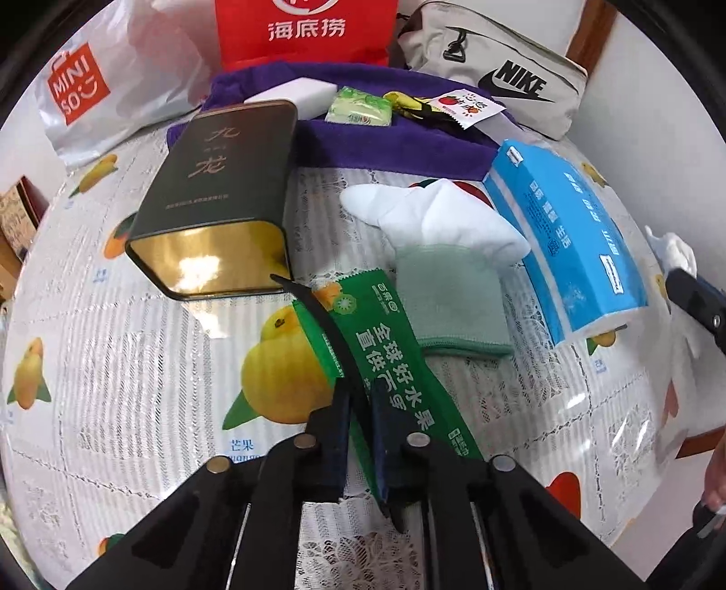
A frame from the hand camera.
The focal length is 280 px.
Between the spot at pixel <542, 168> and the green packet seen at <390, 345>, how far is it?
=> Approximately 17.5 centimeters
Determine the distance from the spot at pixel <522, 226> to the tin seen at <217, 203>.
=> Approximately 19.9 centimeters
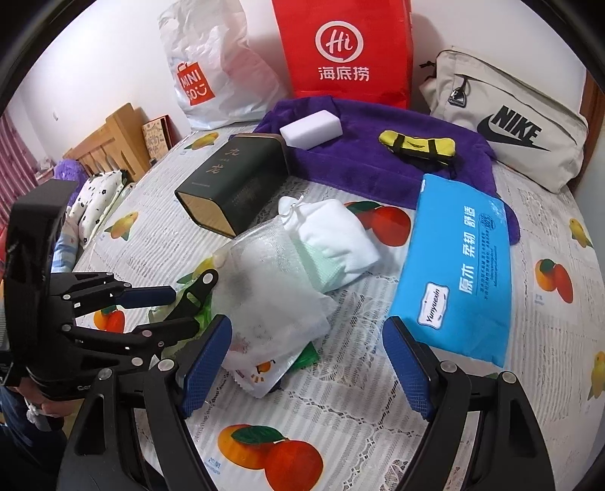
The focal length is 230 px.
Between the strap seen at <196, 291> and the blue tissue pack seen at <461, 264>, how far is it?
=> Approximately 20.3 centimeters
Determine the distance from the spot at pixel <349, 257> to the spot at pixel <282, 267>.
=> Approximately 5.3 centimeters
